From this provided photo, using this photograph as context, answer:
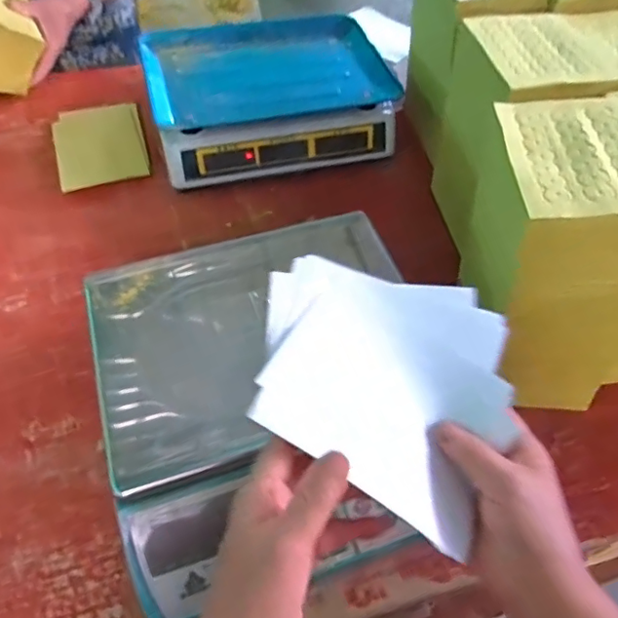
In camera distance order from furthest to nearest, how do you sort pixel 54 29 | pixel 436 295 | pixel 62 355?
pixel 54 29 → pixel 62 355 → pixel 436 295

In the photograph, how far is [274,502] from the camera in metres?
0.319

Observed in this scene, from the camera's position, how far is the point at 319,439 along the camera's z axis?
1.119ft

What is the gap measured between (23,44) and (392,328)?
732 mm

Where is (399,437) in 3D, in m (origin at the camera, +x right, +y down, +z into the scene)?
(0.060, 0.086, 0.366)

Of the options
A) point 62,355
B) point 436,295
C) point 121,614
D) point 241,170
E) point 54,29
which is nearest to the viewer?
point 436,295

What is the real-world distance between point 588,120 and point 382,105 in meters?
0.315

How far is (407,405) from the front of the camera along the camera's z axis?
1.246 ft

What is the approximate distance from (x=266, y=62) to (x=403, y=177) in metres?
0.257

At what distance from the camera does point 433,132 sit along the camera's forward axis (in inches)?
29.03

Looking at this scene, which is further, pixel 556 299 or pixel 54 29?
pixel 54 29

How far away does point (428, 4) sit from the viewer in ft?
2.299

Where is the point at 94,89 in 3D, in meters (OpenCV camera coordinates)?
(-0.360, -0.368, 0.916)

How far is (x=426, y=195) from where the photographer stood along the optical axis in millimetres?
760

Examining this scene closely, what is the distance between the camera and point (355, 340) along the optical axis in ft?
1.271

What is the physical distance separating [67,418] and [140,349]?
138 millimetres

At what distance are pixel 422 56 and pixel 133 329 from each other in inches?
21.67

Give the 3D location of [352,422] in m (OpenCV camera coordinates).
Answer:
(0.028, 0.074, 0.358)

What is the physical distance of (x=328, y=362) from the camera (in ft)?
1.230

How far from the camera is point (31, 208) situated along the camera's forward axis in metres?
0.725

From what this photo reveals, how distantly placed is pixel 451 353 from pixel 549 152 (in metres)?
0.205

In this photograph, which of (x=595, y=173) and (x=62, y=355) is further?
(x=62, y=355)

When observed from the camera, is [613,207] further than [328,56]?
No
